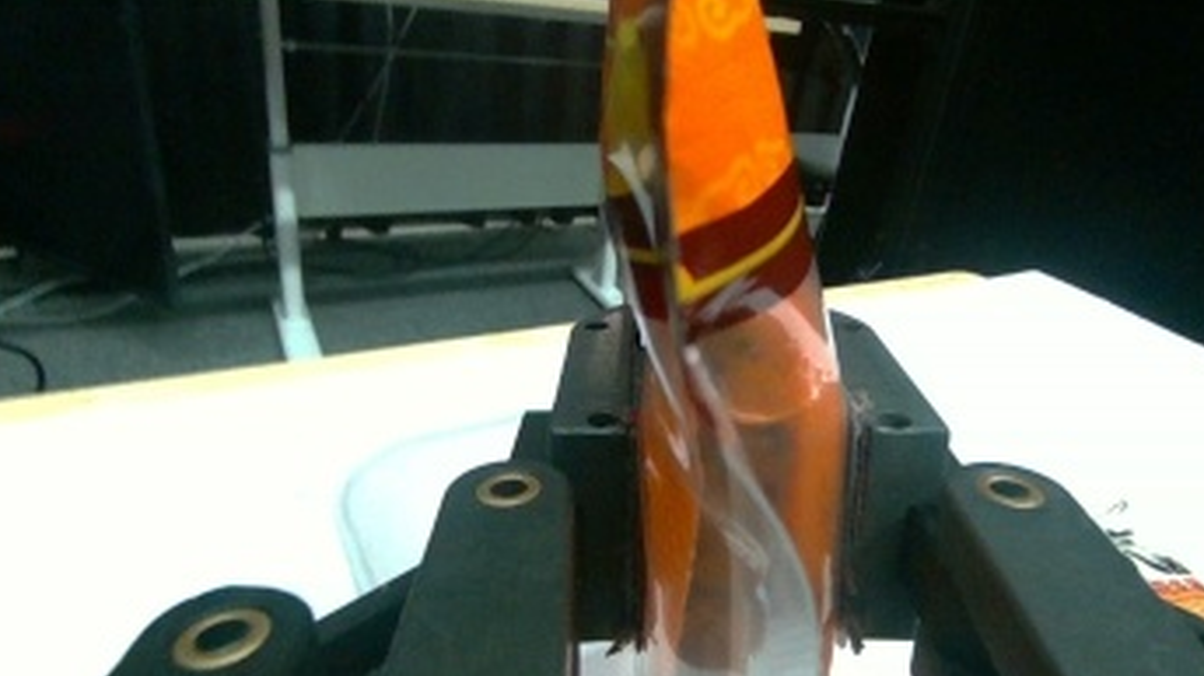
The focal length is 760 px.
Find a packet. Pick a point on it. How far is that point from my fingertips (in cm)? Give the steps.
Where the fingertips would meet: at (708, 398), depth ≈ 11.4 cm
Packet: at (701, 211), depth ≈ 7.0 cm
Ahead = object depth − fingertip depth = 7.0 − 11.4 = -4.4 cm
Right of the fingertips ≈ -0.4 cm
Down from the fingertips ≈ -2.0 cm
Total distance = √(ahead² + right² + down²) = √((-4.4)² + (-0.4)² + (-2.0)²) = 4.8 cm
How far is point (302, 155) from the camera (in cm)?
151.8
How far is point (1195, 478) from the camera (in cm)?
39.7
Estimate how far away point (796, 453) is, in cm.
7.2
